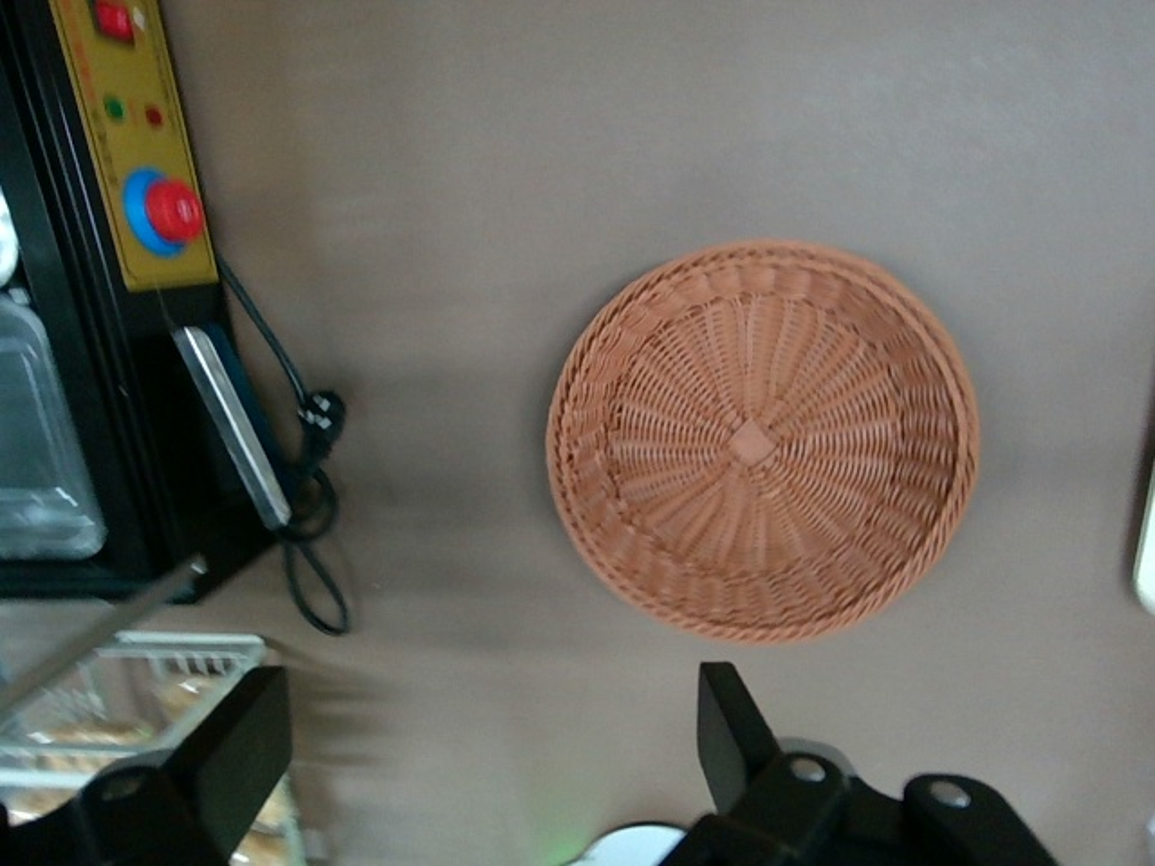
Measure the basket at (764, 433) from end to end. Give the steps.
True size ≈ 29.2 cm
Endpoints: (558, 510), (966, 374)
Apparent size = √((966 - 558)² + (510 - 374)²) = 430 px
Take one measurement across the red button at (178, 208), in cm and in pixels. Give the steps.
True size ≈ 3.6 cm
Endpoints: (149, 218), (199, 202)
Apparent size = √((199 - 149)² + (218 - 202)²) = 52 px
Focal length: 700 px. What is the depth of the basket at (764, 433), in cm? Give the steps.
Depth = focal length · true size / apparent size = 700 · 29.2 / 430 = 47.5 cm
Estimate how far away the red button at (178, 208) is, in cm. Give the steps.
Depth = focal length · true size / apparent size = 700 · 3.6 / 52 = 48.5 cm
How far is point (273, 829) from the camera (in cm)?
68.3
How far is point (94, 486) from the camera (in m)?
0.489
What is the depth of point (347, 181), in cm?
52.9
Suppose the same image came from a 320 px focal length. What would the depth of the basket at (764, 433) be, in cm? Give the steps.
Depth = focal length · true size / apparent size = 320 · 29.2 / 430 = 21.7 cm
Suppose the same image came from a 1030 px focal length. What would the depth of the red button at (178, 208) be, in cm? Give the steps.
Depth = focal length · true size / apparent size = 1030 · 3.6 / 52 = 71.3 cm
